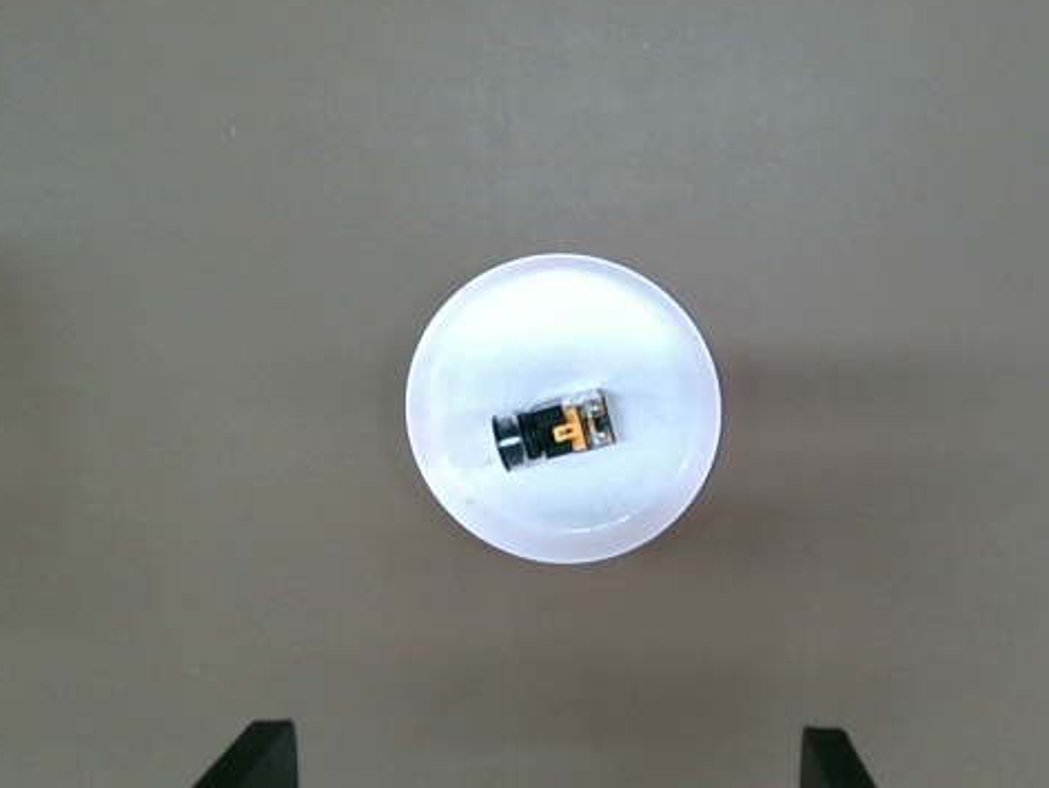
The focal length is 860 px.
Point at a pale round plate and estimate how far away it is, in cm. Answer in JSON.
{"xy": [546, 327], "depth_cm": 50.7}
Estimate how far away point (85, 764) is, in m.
0.596
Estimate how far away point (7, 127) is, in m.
0.496
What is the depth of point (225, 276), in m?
0.511
